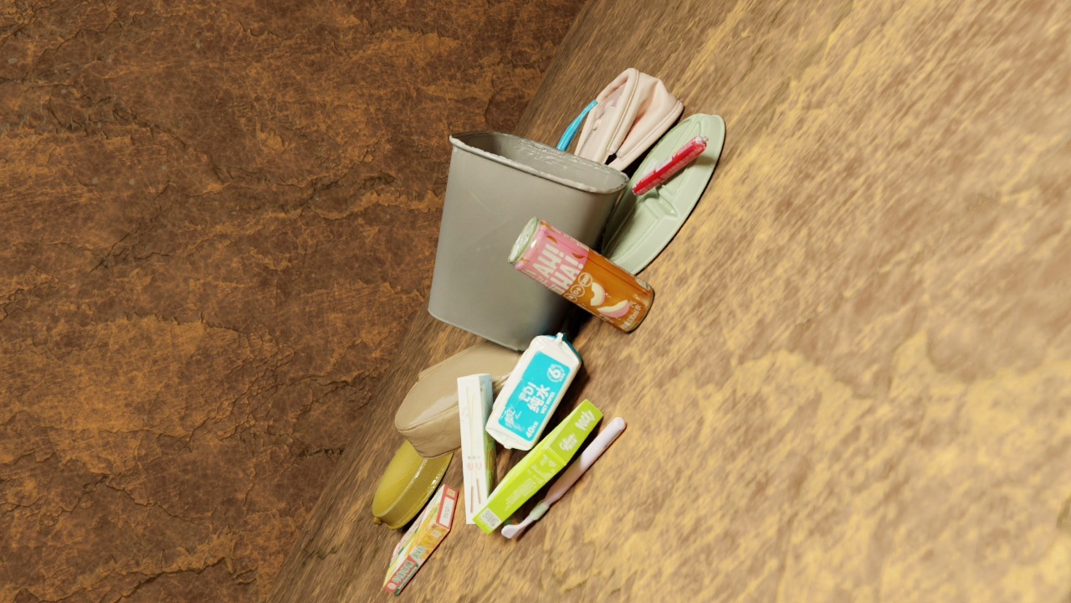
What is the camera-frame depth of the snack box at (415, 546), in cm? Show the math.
Edges: (458, 490), (384, 589)
Actual span across the view ≈ 17.3 cm
Apparent span = sqrt((458 - 384)^2 + (589 - 490)^2) = 124 px
Focal length ≈ 770 px
Depth = focal length * actual span / apparent span = 770 * 17.3 / 124 = 107.4 cm
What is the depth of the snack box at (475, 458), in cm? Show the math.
Edges: (464, 376), (473, 524)
Actual span across the view ≈ 16.5 cm
Apparent span = sqrt((473 - 464)^2 + (524 - 376)^2) = 148 px
Depth = focal length * actual span / apparent span = 770 * 16.5 / 148 = 85.8 cm
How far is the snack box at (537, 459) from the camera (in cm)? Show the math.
Edges: (476, 525), (598, 410)
Actual span across the view ≈ 16.6 cm
Apparent span = sqrt((598 - 476)^2 + (525 - 410)^2) = 168 px
Depth = focal length * actual span / apparent span = 770 * 16.6 / 168 = 76.1 cm
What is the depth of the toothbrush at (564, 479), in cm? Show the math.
Edges: (506, 538), (624, 420)
Actual span across the view ≈ 15.9 cm
Apparent span = sqrt((624 - 506)^2 + (538 - 420)^2) = 167 px
Depth = focal length * actual span / apparent span = 770 * 15.9 / 167 = 73.3 cm
